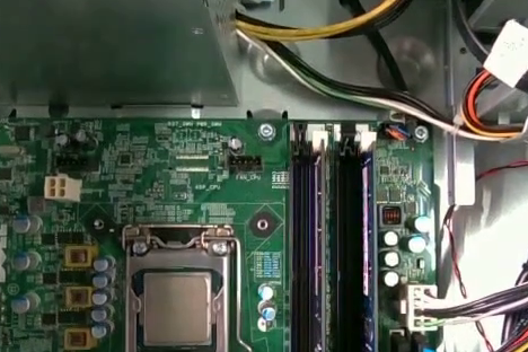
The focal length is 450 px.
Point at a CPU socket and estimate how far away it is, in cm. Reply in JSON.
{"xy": [179, 265], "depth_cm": 20.2}
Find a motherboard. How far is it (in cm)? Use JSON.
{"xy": [152, 280], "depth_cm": 20.0}
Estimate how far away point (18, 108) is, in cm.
21.7
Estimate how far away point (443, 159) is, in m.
0.220
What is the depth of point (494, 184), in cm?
22.8
